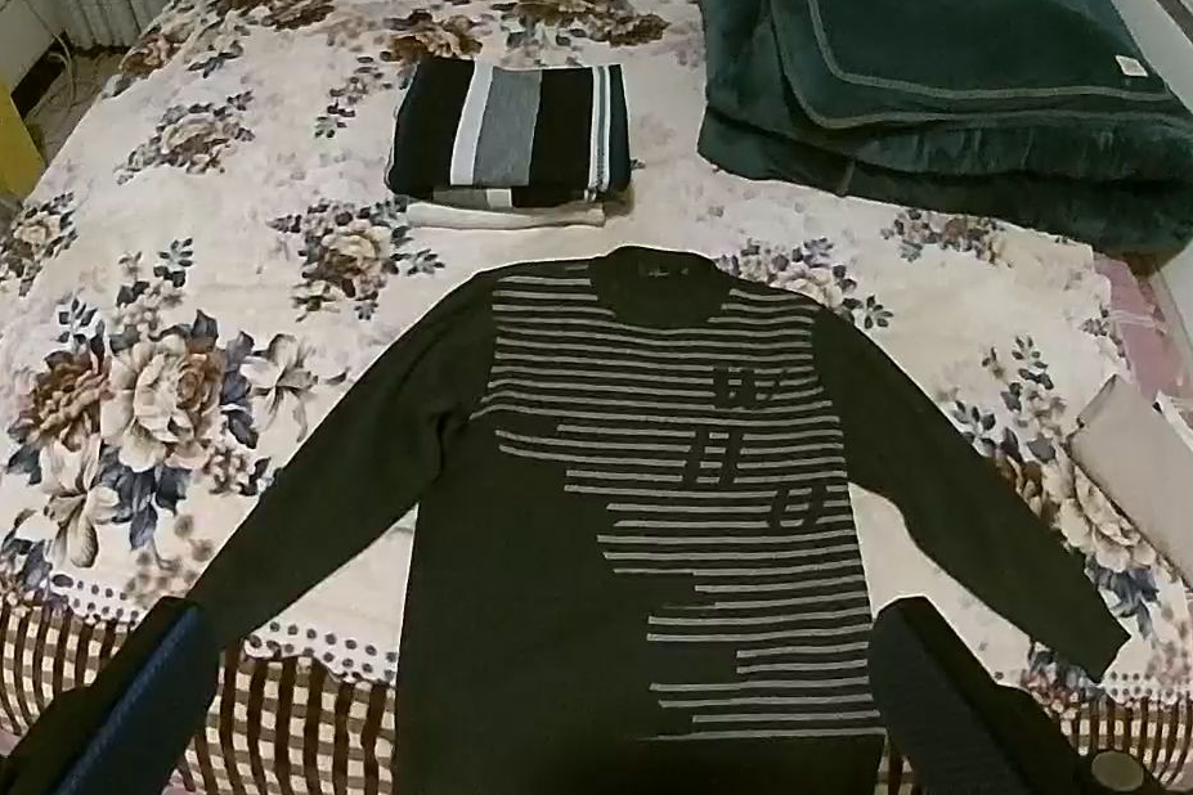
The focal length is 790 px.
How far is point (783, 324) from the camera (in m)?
0.877
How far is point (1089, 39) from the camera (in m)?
0.846
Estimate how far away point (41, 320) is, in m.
0.904
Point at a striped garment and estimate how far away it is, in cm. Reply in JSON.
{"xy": [480, 134], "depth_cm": 95.5}
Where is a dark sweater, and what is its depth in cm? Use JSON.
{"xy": [631, 441], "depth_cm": 79.9}
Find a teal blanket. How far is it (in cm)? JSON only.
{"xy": [902, 53], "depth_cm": 86.5}
